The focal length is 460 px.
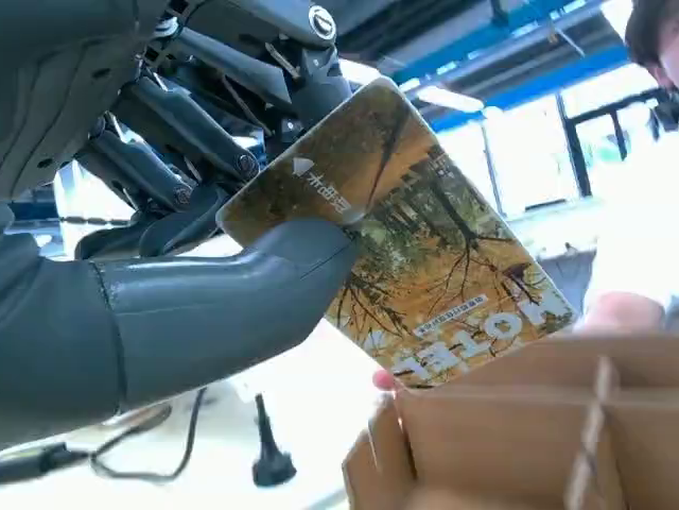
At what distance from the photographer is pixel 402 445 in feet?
0.762

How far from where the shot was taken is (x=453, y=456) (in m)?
0.218

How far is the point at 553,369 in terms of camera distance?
0.666ft

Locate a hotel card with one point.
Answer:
(431, 256)

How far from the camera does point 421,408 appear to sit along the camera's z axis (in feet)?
0.734
